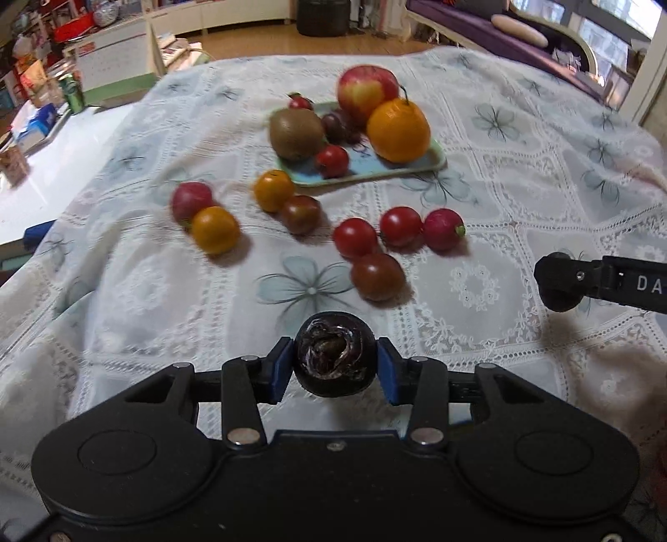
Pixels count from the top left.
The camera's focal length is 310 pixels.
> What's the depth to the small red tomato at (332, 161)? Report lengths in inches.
Its depth is about 11.3in.
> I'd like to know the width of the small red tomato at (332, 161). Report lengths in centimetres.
I'd say 3.3cm.
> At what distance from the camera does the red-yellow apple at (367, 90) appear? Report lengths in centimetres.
That's 30.3cm.
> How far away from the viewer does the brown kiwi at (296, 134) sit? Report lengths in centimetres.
Approximately 28.8cm.
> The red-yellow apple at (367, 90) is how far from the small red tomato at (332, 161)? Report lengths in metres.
They're about 0.104m apart.
